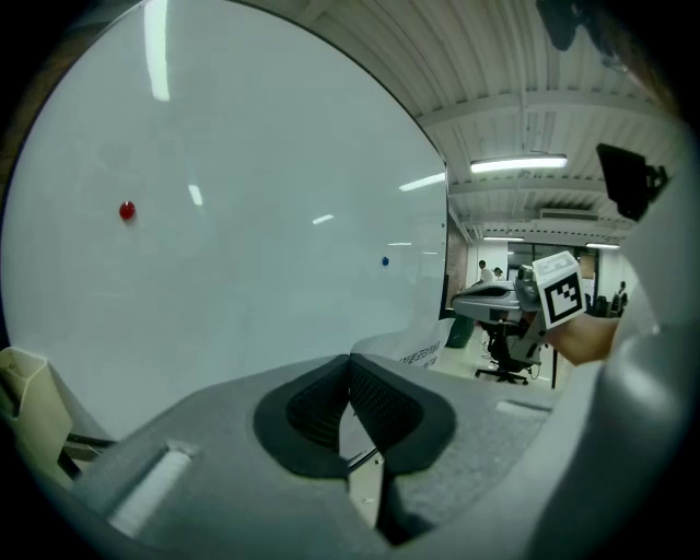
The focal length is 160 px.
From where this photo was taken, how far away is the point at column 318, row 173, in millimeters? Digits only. 235
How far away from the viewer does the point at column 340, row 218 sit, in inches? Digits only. 10.7
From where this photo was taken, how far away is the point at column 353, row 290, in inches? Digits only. 12.1
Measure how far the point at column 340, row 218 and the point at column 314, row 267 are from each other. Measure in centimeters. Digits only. 9.8
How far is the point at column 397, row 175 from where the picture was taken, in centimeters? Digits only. 37.7
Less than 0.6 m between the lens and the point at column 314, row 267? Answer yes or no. yes
